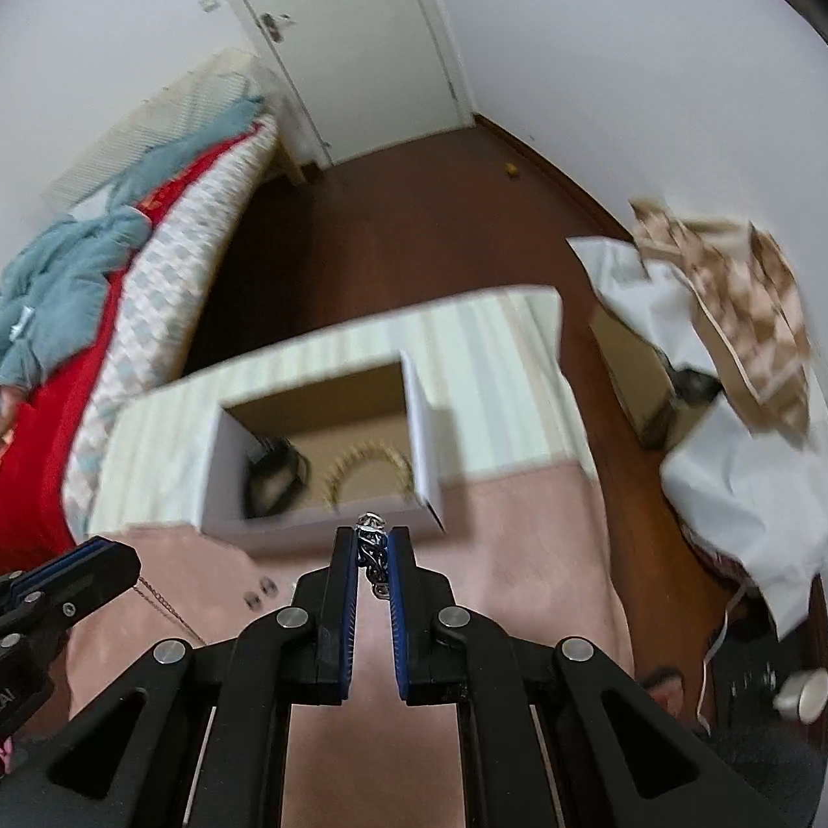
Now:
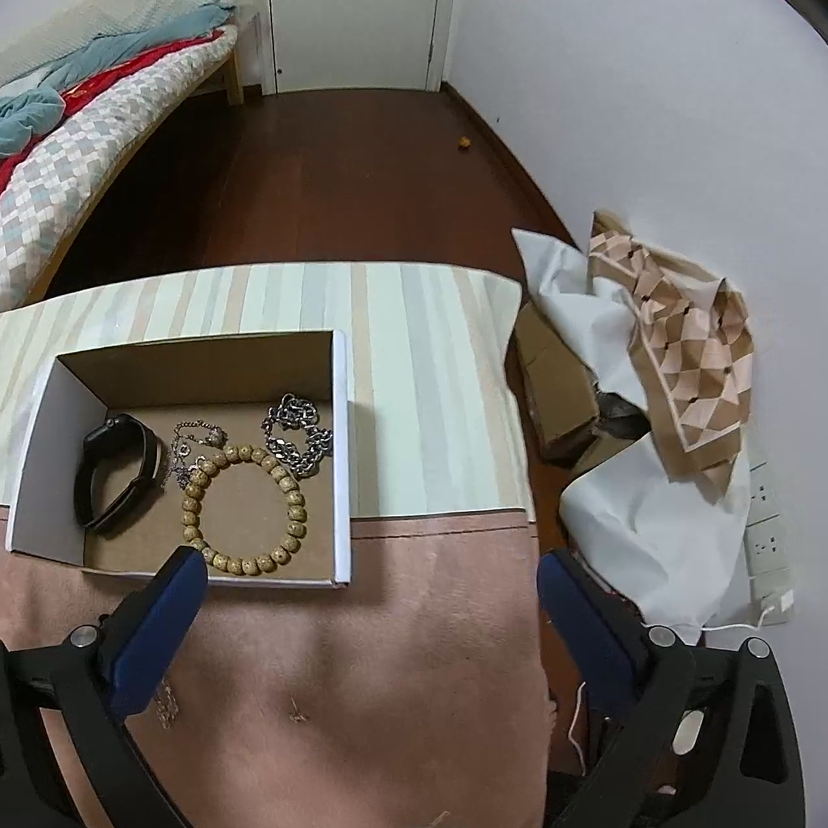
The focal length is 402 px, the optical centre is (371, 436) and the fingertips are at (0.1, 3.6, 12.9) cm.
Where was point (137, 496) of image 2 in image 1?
[290, 493]
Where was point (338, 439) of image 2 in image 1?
[416, 427]
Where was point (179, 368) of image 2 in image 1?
[310, 402]
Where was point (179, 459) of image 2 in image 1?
[317, 464]
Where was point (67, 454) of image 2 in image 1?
[234, 472]
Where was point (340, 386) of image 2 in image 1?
[413, 392]
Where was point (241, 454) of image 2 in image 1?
[361, 453]
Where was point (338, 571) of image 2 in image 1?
[421, 499]
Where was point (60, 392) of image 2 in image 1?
[226, 430]
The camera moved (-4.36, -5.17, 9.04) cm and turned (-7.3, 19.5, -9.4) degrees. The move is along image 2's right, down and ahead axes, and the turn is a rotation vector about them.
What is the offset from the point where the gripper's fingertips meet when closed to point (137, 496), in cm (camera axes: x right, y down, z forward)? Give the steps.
In image 1: (290, 493)
Lens distortion: too large to triangulate
Depth ≈ 21.4 cm
Right of the camera ≈ -14.4 cm
Down from the camera ≈ 3.7 cm
Offset = (right, down, depth) - fingertips = (-14.4, 3.7, 21.4) - (0.1, 3.6, 12.9) = (-14.5, 0.1, 8.5) cm
Would the fingertips close on that exact spot? no
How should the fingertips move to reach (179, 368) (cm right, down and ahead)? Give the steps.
In image 1: (310, 402)
Lens distortion: too large to triangulate
Depth ≈ 21.0 cm
Right of the camera ≈ -11.0 cm
Down from the camera ≈ -3.9 cm
Offset = (right, down, depth) - fingertips = (-11.0, -3.9, 21.0) - (0.1, 3.6, 12.9) = (-11.1, -7.5, 8.1) cm
Would the fingertips close on that exact spot? no
